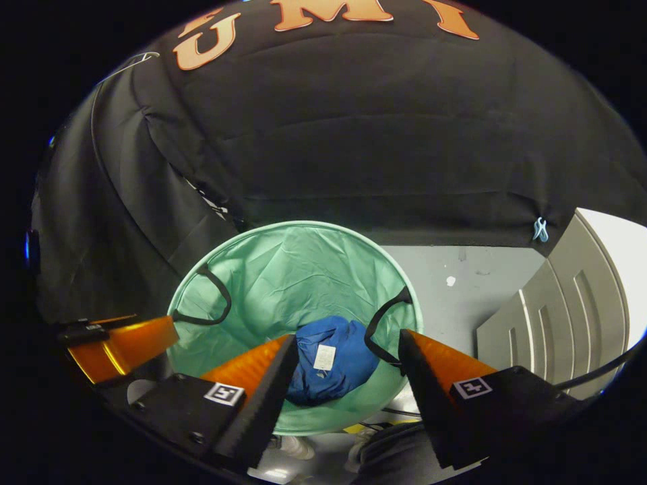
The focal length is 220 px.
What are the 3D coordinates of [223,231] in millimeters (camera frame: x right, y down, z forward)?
(-481, -62, 954)

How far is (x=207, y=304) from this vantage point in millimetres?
352

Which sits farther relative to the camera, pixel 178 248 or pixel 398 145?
pixel 178 248

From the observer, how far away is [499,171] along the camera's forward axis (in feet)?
1.92

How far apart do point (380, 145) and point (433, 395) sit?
746 millimetres

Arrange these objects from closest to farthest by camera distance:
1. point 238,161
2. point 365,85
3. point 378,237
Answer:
point 365,85 < point 238,161 < point 378,237

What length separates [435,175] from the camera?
68.9 centimetres

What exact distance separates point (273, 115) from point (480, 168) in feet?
2.55

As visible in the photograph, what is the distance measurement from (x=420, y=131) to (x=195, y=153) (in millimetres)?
867

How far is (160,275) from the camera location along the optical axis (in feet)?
2.77

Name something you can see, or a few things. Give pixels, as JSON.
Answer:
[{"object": "black handles", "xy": [371, 331]}]

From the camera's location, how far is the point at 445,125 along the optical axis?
0.53 meters

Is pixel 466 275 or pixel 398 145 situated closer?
pixel 398 145

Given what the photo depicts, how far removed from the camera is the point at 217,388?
0.07 m

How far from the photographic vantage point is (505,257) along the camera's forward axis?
0.84m

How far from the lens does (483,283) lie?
81.2 cm

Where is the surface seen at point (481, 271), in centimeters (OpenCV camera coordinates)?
(78.2, 15.9, 85.3)

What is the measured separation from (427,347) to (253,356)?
0.372 ft
